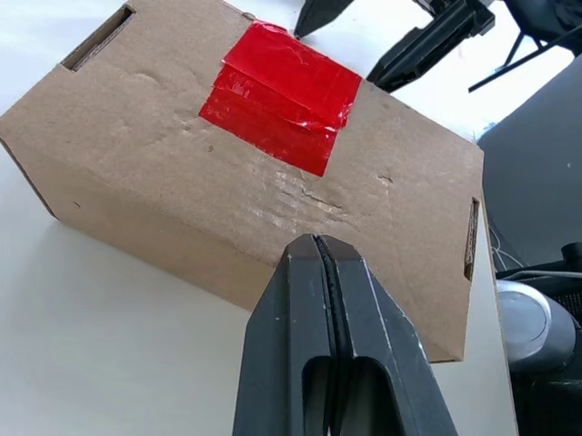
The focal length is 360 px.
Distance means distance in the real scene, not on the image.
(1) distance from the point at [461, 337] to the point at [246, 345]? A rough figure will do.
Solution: Around 8 cm.
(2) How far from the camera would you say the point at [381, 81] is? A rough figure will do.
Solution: Around 21 cm.
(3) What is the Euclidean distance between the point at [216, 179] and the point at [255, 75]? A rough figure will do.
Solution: Around 4 cm.
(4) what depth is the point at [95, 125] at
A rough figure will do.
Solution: Around 11 cm.
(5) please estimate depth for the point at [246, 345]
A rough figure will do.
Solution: Around 6 cm.
